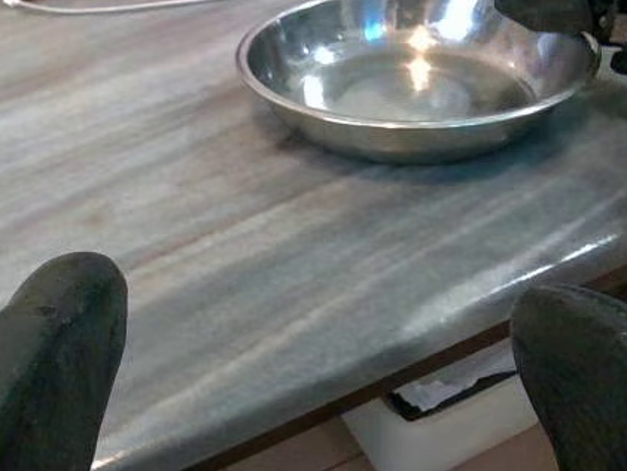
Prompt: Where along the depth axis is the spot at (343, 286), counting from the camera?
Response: 0.211 m

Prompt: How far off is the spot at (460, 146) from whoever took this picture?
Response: 0.252 m

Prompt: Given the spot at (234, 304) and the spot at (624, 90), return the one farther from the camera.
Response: the spot at (624, 90)

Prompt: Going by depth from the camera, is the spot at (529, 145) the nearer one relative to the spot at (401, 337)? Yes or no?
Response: no

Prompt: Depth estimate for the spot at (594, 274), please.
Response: 0.226 m

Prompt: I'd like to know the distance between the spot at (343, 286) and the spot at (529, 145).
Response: 0.122 m

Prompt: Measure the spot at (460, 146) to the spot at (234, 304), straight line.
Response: 0.116 m

